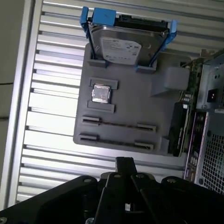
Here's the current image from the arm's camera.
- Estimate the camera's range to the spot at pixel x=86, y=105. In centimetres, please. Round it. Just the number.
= 36
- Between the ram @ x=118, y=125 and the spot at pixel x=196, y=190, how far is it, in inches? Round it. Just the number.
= 11
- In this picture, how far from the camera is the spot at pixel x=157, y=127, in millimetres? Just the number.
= 370
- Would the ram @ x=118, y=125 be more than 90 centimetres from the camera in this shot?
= Nope
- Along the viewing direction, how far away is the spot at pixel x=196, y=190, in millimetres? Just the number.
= 98
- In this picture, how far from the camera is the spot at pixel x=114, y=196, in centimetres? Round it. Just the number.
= 9
